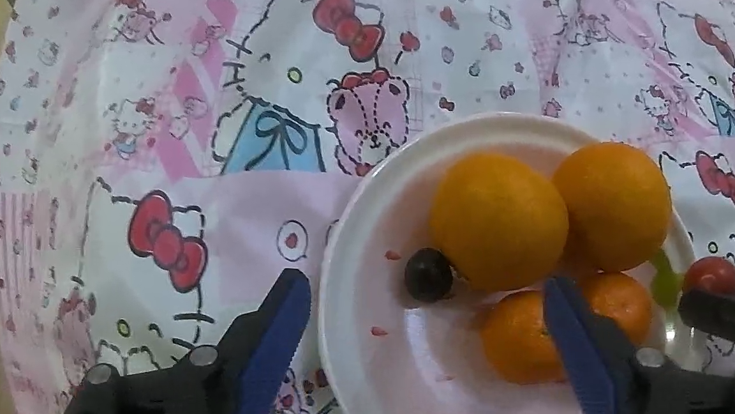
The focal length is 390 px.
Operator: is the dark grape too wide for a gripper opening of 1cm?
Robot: Yes
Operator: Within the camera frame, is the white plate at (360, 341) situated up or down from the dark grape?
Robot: Down
